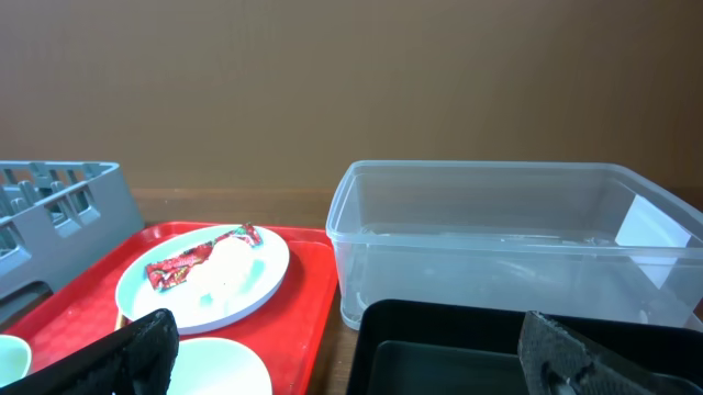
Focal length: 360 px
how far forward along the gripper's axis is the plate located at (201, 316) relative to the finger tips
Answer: about 19.8 centimetres
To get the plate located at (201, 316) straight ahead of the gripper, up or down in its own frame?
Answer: down
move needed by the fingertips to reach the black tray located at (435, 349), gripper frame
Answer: right 7.5 centimetres, down 17.8 centimetres and forward 15.5 centimetres
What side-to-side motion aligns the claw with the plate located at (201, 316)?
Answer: left 14.7 centimetres
